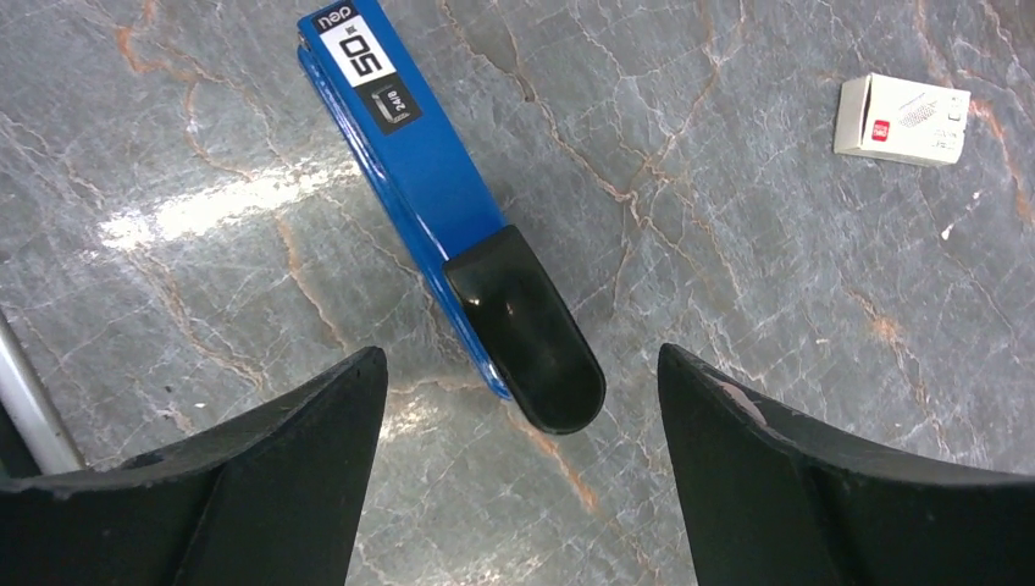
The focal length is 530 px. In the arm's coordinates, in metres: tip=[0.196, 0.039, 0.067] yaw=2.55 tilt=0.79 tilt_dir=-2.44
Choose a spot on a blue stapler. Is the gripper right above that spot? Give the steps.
Blue stapler: at (421, 183)
Where the gripper would land: (518, 360)
Offset right in the picture ≈ -0.025 m
Offset up in the picture ≈ 0.050 m
Picture right, in the arm's axes = (cos(yaw), sin(yaw)) = (cos(2.55), sin(2.55)) = (-0.830, 0.558)
Picture up, in the arm's axes = (-sin(yaw), cos(yaw)) = (-0.558, -0.830)
Move = offset right · picture right + offset up · picture up = -0.025 · (-0.830, 0.558) + 0.050 · (-0.558, -0.830) = (-0.007, -0.055) m
Goal = tip + move = (0.196, 0.039) + (-0.007, -0.055) = (0.189, -0.016) m
Distance to move = √((-0.007)² + (-0.055)²) = 0.055 m
Lined up (within 0.02 m)? 0.055 ≥ 0.02, so no
